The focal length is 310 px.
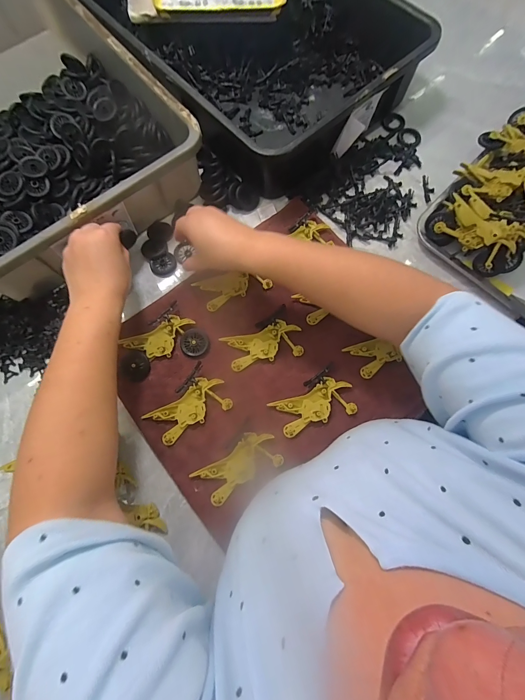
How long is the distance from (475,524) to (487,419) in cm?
8.1

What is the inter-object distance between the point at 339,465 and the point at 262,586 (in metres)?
0.120

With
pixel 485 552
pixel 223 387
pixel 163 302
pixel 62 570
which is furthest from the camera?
pixel 163 302

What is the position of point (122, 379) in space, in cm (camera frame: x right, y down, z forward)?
(-18.4, 3.9, 40.9)

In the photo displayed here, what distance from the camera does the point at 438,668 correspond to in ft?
0.480

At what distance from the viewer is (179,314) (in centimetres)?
43.9

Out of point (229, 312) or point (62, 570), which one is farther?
point (229, 312)

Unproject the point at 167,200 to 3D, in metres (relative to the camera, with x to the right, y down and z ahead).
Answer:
(-0.141, -0.222, 0.462)

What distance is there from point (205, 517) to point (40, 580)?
19.1 centimetres

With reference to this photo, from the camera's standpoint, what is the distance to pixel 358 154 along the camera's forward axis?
0.497 meters

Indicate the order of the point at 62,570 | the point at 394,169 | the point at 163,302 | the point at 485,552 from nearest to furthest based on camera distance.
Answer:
the point at 485,552, the point at 62,570, the point at 163,302, the point at 394,169

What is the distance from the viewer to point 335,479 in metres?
0.285

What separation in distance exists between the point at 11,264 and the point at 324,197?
437mm

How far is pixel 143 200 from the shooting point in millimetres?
445

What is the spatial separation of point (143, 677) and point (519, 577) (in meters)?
0.212

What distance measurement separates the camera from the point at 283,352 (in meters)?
0.418

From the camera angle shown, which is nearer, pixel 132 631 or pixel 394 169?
pixel 132 631

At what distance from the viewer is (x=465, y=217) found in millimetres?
415

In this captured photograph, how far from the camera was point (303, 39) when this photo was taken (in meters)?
0.556

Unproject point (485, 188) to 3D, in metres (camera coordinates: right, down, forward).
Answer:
(0.315, -0.228, 0.439)

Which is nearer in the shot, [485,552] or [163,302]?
[485,552]

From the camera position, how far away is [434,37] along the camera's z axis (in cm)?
46.0

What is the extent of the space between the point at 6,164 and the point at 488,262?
71.4 centimetres
